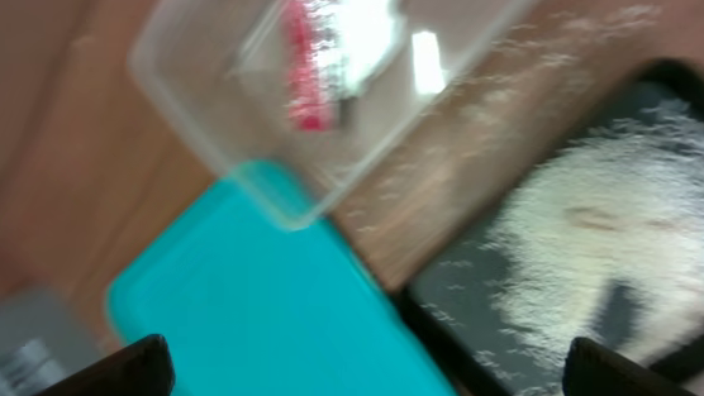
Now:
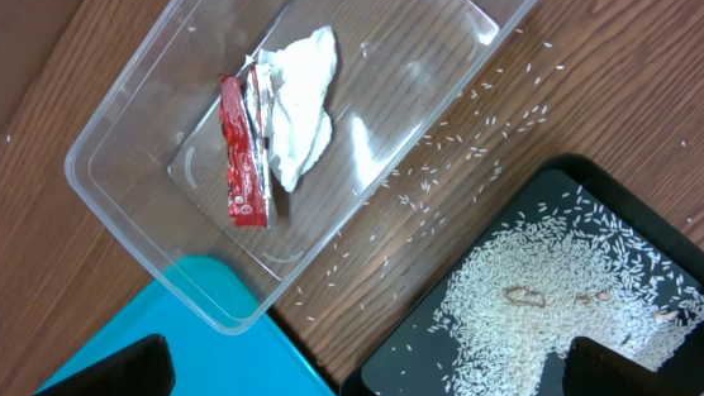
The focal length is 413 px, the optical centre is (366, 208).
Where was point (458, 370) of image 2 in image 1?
[509, 289]
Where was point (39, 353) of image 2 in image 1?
[117, 247]
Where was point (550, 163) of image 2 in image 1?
[641, 72]
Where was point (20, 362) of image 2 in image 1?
[102, 254]
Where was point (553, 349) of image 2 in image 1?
[614, 276]
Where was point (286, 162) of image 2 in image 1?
[348, 66]
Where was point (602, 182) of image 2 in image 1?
[702, 96]
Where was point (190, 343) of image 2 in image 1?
[249, 246]
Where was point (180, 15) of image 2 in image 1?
out of view
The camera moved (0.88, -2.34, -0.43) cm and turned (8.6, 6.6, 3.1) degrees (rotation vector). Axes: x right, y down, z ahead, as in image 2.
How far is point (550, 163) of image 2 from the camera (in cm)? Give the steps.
Match in image 1: (641, 72)
Lens distortion: small
Corrected for the turn = (641, 72) rotated by (-8.6, -6.6, -3.1) degrees = (563, 132)
Parallax in y = 132 − 163 = -31 px
Pixels from centre = 132 − 208 = -76 px
Depth = (focal length × move down − pixels from centre × move ahead) / parallax = (413 × (-2.34) − (-76) × (-0.43)) / (-31) = (-966.42 − 32.68) / (-31) = -999.1 / (-31) = 32.2 cm
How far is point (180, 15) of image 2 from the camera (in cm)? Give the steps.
Match in image 1: out of view, so can't triangulate
Estimated depth ≈ 27.9 cm
